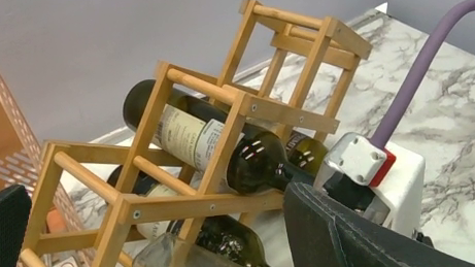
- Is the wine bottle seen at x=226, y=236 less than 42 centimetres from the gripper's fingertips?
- Yes.
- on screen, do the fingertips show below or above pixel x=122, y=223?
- In the shot, the fingertips are above pixel x=122, y=223.
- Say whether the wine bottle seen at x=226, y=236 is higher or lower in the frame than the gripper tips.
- The wine bottle seen at x=226, y=236 is lower in the frame.
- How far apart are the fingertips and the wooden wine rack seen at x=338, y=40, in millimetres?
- Around 419 millimetres to the wooden wine rack seen at x=338, y=40.
